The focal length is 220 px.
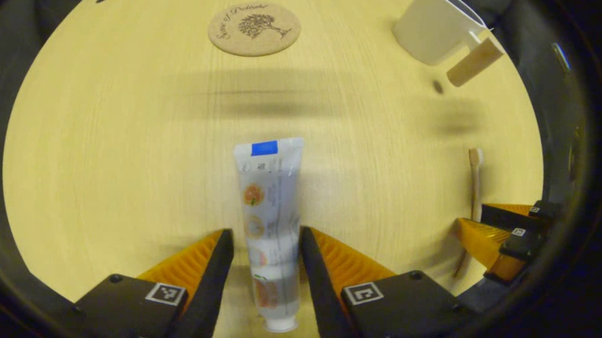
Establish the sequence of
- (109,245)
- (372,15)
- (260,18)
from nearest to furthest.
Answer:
(109,245) < (260,18) < (372,15)

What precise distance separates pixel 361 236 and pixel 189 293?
0.418 feet

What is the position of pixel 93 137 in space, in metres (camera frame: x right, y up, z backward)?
(-0.192, 0.026, -0.121)

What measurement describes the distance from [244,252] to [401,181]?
0.14 m

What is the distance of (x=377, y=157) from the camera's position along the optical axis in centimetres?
16.3

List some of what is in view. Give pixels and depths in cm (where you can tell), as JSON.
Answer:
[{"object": "coaster", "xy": [254, 29], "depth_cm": 15.6}, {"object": "toothpaste", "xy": [270, 215]}]

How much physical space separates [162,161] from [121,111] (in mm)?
75

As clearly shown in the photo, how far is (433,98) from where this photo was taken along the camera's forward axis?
184 mm

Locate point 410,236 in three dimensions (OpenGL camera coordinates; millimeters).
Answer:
(100, -71, -163)

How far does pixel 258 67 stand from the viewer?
15.5 centimetres

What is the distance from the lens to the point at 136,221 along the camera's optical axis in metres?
0.12

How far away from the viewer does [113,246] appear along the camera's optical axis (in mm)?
117

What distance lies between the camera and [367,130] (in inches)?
6.46

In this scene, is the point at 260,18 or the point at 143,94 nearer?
the point at 143,94

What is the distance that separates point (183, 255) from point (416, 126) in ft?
0.71

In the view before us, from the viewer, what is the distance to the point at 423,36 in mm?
152

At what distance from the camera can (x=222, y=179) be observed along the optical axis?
5.58 inches

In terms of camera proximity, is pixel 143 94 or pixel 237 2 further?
pixel 237 2
